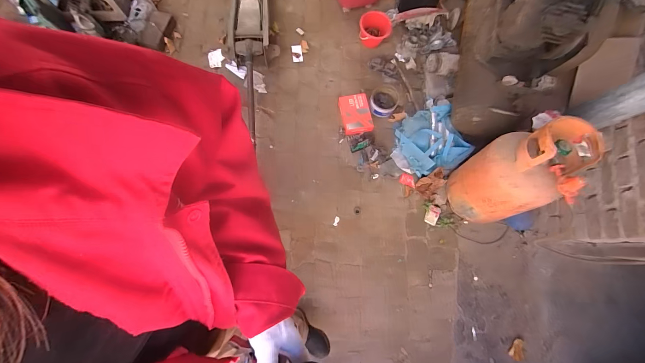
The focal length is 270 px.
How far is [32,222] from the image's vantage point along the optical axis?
0.149 meters

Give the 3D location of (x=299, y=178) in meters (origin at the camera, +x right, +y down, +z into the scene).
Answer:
(-0.123, -0.016, 1.432)

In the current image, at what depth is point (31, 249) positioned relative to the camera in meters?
0.155

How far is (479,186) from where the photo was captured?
110.2 cm

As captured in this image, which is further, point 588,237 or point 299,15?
point 299,15

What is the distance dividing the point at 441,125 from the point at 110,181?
1.469 metres

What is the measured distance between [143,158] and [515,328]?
1599 mm

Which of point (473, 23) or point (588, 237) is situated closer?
point (588, 237)

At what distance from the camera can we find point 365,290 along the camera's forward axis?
4.283ft

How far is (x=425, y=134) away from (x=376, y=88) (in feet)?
1.229

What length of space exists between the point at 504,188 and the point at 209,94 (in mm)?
1079

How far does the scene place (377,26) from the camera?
1.494 metres

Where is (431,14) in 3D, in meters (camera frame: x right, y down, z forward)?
(0.587, -0.894, 1.454)

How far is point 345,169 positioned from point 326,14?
92.0 centimetres

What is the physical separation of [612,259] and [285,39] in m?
1.800

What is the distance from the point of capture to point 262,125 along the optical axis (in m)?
1.475

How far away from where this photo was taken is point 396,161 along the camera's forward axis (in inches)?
56.21

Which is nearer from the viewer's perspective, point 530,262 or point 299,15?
point 530,262

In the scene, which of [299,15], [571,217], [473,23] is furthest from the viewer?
[299,15]

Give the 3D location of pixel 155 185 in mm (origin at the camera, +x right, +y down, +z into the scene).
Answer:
(-117, 3, 190)

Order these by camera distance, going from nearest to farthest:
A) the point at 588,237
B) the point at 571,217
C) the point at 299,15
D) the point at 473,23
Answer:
the point at 588,237 < the point at 571,217 < the point at 473,23 < the point at 299,15

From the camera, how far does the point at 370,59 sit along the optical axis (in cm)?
158.0

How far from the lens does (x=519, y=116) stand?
1.139 meters
